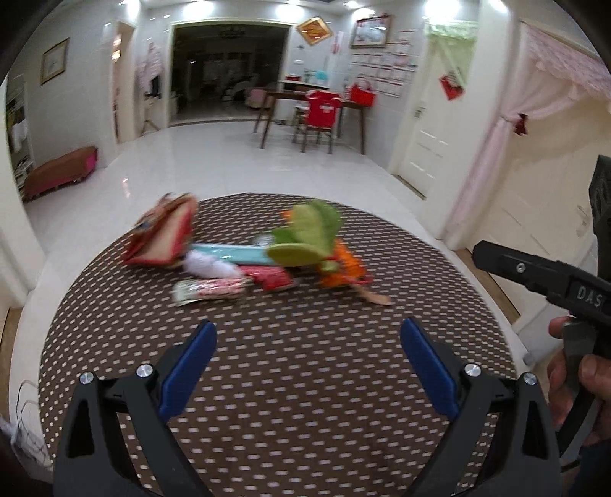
- Work out how far the spot at 262,447 is from the camera's viewpoint.
- 118 mm
- How much distance separates the camera from the spot at 196,403?
- 132 mm
- Estimate the distance from the camera to the spot at 495,326.
- 231 mm
